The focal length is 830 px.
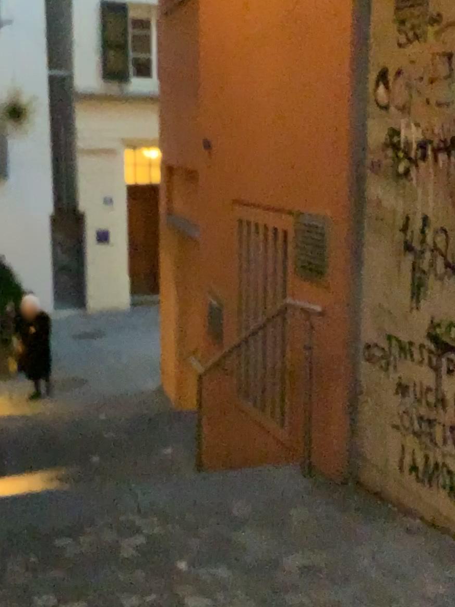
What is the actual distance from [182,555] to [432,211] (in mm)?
1691

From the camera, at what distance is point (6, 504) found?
3.94 metres

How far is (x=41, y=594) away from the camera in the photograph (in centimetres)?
299

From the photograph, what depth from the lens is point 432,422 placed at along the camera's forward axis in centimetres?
351

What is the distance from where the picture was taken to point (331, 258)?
410cm

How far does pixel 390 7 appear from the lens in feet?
11.6

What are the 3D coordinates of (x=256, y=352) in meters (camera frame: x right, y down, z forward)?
(0.17, 0.28, 4.82)

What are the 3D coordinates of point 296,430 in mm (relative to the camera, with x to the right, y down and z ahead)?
(376, 693, 4608)

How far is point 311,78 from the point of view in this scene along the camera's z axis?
13.6ft

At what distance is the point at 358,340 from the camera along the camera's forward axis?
4.03 metres

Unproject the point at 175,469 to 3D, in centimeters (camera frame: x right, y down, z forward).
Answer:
(-28, 87, 443)

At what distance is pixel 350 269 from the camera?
13.3 feet

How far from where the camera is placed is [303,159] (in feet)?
14.1
